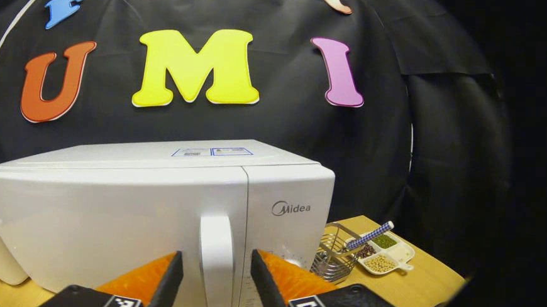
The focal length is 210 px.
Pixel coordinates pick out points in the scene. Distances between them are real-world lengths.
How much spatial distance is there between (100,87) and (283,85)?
1.758 feet

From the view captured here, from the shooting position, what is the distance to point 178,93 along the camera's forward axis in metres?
0.478

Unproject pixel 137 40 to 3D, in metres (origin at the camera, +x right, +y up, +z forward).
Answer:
(-0.371, 0.404, 0.408)

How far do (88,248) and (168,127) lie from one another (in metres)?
0.431

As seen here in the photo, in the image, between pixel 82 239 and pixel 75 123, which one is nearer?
pixel 82 239

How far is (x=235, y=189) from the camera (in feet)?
0.424

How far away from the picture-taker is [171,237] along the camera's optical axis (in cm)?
11.8

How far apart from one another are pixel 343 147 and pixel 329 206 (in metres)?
0.533

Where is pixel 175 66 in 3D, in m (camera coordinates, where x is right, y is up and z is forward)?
(-0.256, 0.288, 0.468)

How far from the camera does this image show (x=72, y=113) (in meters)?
0.334

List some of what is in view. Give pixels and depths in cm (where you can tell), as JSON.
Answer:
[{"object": "wire basket", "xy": [334, 256]}, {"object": "door handle", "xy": [217, 269], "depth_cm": 10.3}, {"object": "white microwave oven", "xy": [136, 218], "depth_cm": 10.8}, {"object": "control panel", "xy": [290, 231], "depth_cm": 15.0}, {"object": "wooden table", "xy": [425, 281]}]

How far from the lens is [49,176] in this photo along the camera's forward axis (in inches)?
3.18

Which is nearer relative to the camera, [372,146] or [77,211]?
[77,211]

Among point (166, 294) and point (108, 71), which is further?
point (108, 71)

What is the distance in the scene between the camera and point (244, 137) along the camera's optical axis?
0.544 m

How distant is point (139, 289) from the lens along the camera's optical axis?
64mm

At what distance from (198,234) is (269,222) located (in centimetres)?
5.3

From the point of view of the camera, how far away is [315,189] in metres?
0.150
